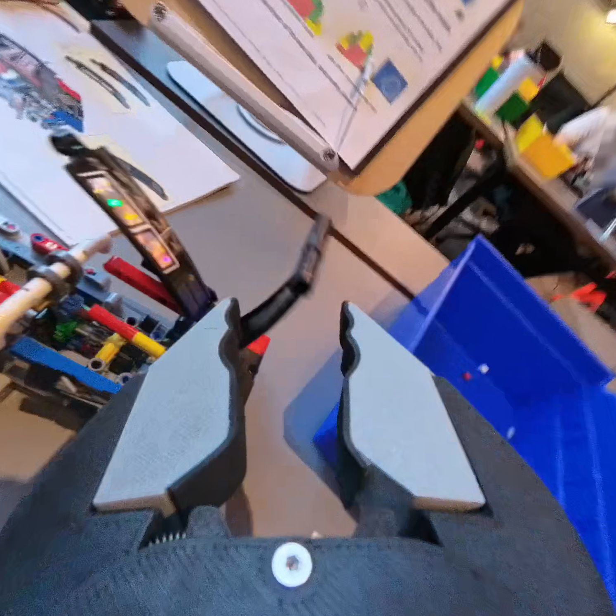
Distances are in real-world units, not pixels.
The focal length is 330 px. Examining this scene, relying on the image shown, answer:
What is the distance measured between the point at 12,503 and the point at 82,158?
0.155m

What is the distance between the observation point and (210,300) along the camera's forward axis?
18.2 cm

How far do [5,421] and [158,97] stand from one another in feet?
1.187

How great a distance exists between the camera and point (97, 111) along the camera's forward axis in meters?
0.306

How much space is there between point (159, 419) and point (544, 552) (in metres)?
0.079

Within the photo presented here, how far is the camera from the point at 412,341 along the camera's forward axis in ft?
0.664

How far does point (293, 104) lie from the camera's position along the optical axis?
0.345 m

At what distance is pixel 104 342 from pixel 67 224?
4.40 inches

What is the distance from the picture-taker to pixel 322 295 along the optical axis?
0.342m

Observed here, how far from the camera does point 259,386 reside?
0.242m

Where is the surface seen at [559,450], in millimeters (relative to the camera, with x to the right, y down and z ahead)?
(242, 141, 322)

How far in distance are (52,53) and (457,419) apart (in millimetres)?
433

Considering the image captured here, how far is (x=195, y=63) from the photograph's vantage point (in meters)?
0.335

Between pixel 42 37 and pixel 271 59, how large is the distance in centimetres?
20.8

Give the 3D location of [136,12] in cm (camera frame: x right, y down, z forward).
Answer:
(-16.1, -26.9, 32.8)

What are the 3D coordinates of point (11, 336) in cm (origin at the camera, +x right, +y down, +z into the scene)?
(-13.0, 1.4, 13.8)

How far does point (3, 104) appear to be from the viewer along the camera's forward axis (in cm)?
25.3

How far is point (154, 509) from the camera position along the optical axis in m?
0.056
